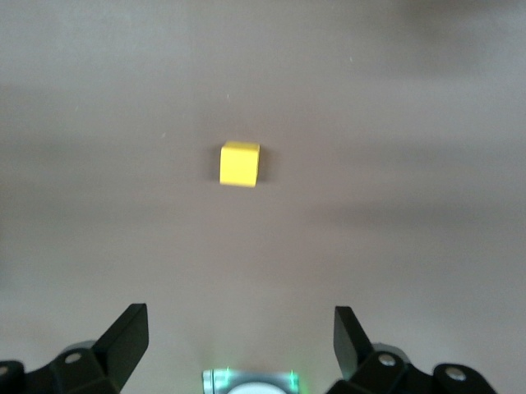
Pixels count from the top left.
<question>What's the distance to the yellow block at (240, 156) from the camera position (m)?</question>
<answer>Around 0.425 m.</answer>
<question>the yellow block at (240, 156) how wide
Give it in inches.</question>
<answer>Around 2.0 in.</answer>
